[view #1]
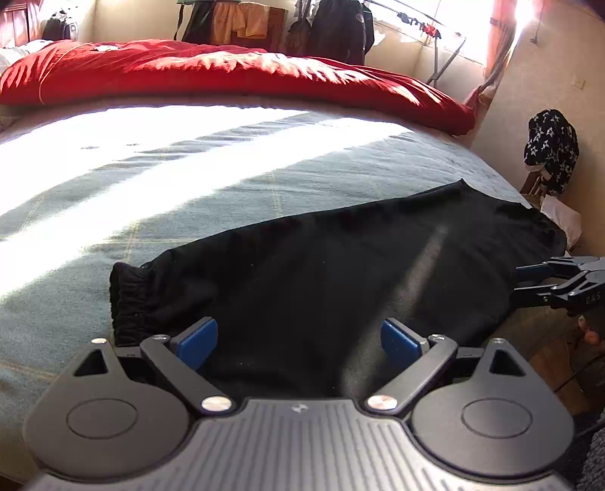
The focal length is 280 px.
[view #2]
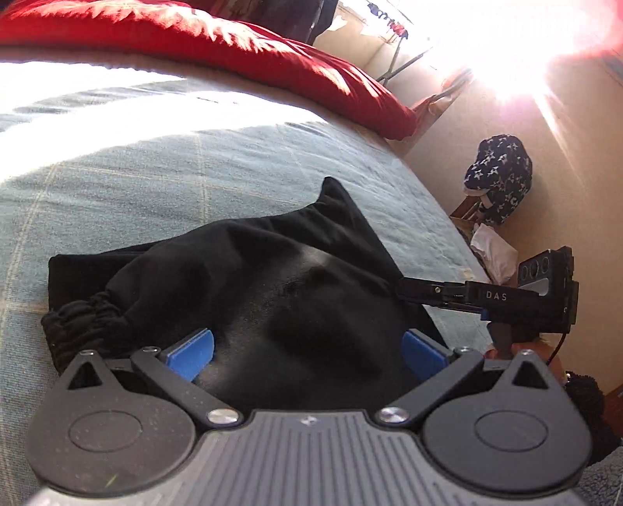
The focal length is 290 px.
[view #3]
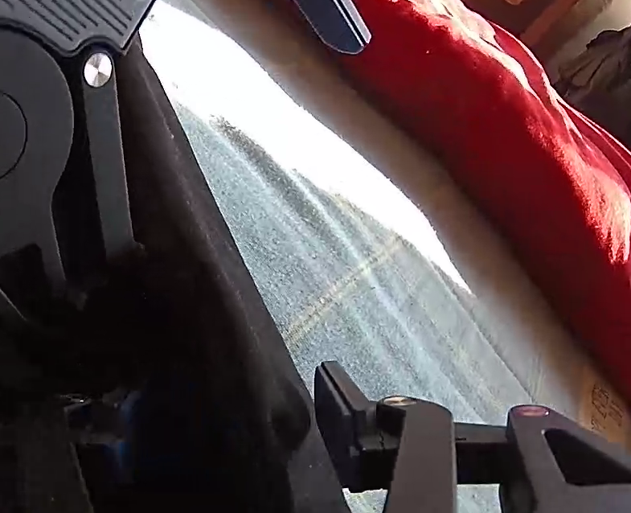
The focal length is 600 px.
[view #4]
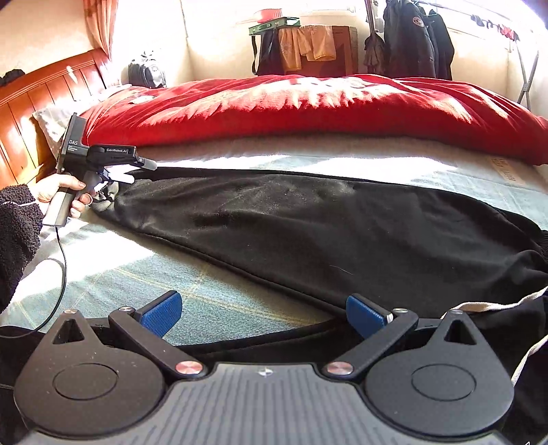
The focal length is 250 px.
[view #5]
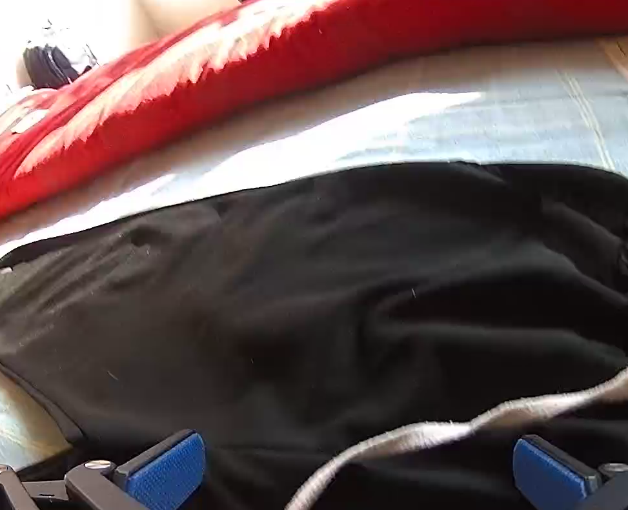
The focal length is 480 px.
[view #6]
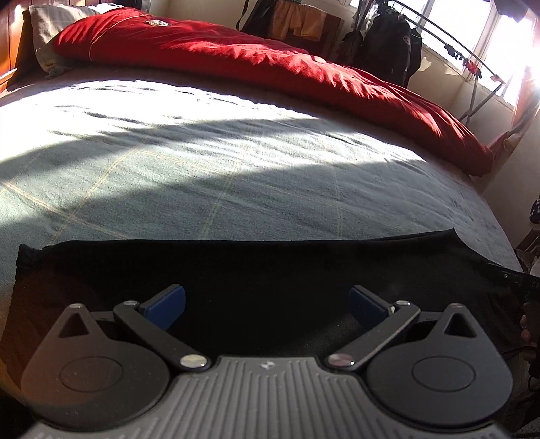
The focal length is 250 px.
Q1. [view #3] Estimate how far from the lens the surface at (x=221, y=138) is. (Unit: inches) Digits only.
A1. 12.7

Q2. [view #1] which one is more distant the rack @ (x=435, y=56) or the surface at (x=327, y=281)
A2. rack @ (x=435, y=56)

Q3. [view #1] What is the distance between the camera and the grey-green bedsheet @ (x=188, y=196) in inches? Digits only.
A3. 12.2

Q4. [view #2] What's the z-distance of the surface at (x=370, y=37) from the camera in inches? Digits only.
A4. 83.0

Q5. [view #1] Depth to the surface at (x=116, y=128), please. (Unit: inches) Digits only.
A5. 16.6

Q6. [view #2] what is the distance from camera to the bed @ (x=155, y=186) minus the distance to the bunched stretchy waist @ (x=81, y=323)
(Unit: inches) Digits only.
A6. 5.5

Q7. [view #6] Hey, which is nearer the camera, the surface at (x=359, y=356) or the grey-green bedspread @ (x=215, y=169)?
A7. surface at (x=359, y=356)

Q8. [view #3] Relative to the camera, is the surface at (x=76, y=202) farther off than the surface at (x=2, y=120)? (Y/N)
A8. Y

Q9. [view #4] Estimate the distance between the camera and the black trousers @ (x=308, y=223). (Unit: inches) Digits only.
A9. 12.8

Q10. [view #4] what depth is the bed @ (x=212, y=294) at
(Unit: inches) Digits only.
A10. 10.1

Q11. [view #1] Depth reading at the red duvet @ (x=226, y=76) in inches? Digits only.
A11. 24.4

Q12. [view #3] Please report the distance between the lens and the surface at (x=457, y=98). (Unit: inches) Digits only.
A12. 19.4

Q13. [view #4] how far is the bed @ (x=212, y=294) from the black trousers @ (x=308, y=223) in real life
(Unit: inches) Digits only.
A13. 5.9

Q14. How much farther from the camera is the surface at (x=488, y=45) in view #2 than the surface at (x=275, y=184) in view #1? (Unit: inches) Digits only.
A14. 35.7

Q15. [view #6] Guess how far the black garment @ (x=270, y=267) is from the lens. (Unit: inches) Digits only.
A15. 9.8

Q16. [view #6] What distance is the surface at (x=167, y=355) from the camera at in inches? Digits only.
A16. 2.4

